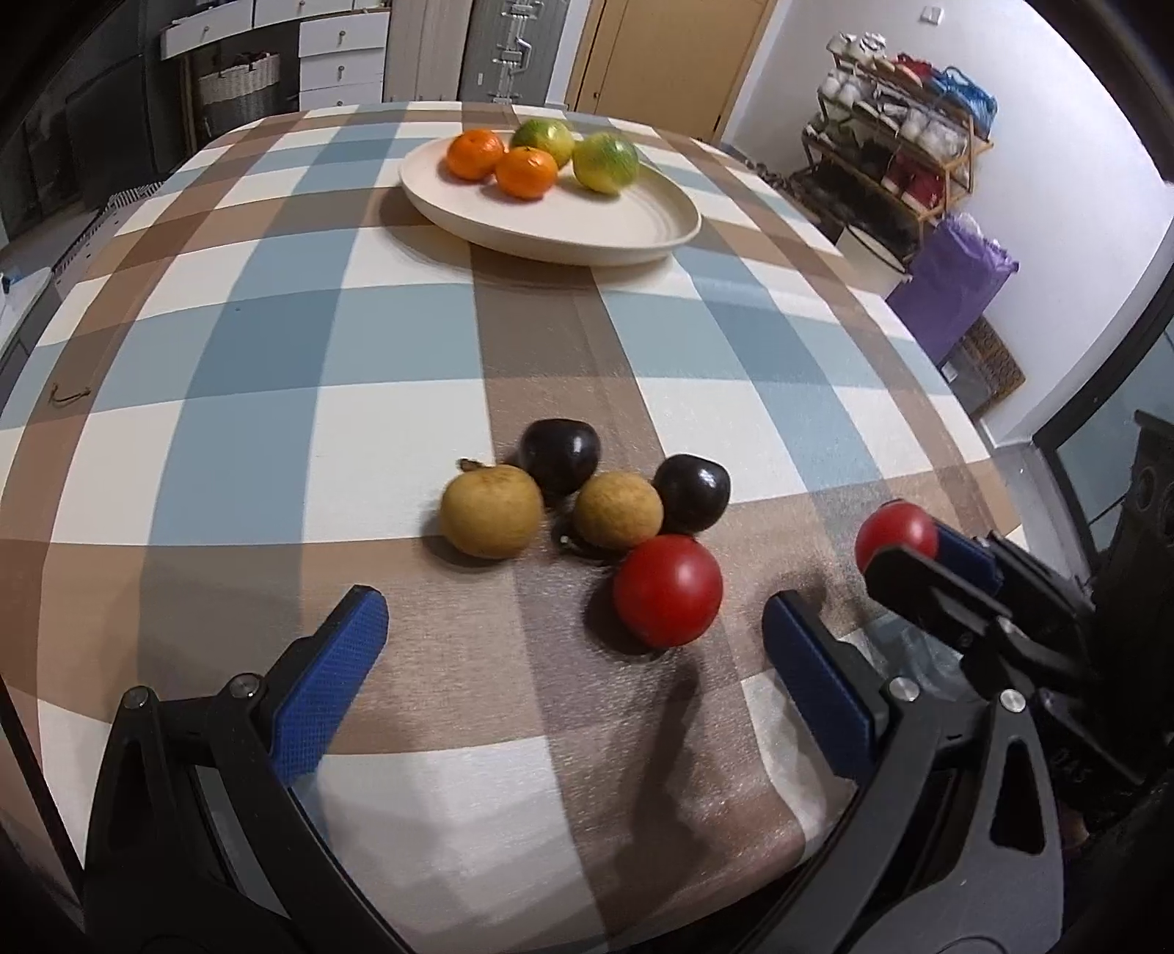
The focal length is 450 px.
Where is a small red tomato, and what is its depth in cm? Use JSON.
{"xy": [666, 591], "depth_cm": 11.5}
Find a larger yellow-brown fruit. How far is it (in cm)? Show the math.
Location: (491, 508)
Endpoints: (439, 511), (541, 511)
Size in pixels = 541 - 439 = 102 px
Actual size ~ 2.9 cm
Distance from the camera = focal length * actual size / size in pixels = 450 * 2.9 / 102 = 12.8 cm
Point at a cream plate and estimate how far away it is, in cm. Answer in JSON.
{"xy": [572, 227], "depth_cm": 26.0}
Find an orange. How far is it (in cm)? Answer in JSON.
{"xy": [470, 157], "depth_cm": 25.2}
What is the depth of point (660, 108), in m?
1.94
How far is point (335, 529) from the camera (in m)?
0.13
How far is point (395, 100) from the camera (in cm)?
125.8
